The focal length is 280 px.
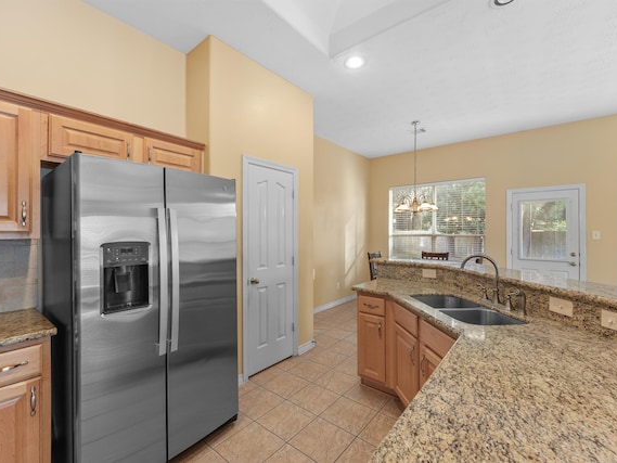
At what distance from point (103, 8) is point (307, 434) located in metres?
3.48

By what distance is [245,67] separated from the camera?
9.07 ft

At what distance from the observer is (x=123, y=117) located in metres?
2.35

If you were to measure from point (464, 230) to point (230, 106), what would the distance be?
181 inches

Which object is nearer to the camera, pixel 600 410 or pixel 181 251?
pixel 600 410

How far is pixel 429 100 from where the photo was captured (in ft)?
11.9

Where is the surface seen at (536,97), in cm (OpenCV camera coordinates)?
(285, -168, 346)

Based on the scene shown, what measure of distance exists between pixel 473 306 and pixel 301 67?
2.72 meters

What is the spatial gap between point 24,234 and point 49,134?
0.60m

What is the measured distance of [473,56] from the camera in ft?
8.90

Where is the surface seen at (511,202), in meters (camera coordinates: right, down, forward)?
(3.39, -0.49, 4.64)

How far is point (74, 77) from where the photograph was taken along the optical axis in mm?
2133

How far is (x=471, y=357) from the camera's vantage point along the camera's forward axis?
113 centimetres

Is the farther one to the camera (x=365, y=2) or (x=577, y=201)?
(x=577, y=201)

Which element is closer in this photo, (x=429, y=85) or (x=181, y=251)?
(x=181, y=251)

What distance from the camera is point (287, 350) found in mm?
3122

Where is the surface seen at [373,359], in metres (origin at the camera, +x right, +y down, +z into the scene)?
(0.57, 1.12, 2.46)

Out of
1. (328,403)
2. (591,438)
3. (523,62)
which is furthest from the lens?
(523,62)

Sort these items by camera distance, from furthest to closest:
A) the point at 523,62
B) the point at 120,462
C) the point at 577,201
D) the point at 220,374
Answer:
1. the point at 577,201
2. the point at 523,62
3. the point at 220,374
4. the point at 120,462

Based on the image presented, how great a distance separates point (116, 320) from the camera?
151cm

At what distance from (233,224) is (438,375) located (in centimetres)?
157

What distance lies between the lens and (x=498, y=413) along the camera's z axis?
29.5 inches

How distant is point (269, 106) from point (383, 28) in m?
1.28
